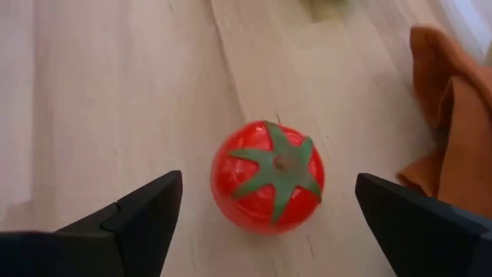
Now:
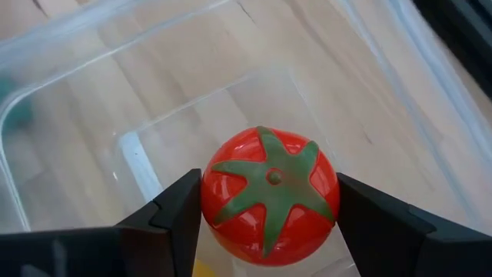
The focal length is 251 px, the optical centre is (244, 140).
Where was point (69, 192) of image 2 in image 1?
out of view
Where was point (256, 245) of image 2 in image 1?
moved
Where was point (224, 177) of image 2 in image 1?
moved
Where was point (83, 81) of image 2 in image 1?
out of view
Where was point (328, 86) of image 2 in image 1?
out of view
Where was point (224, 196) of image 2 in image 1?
moved
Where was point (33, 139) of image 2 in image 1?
out of view
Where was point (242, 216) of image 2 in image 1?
moved
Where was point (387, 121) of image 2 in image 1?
out of view
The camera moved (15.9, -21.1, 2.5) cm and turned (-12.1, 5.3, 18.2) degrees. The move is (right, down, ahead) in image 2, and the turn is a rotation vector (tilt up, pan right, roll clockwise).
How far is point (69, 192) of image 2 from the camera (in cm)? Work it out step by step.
Match in image 1: out of view, so can't triangulate
Depth: about 14.8 cm
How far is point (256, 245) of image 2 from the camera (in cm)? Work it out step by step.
Match in image 1: it moved, so can't triangulate
Depth: about 8.1 cm
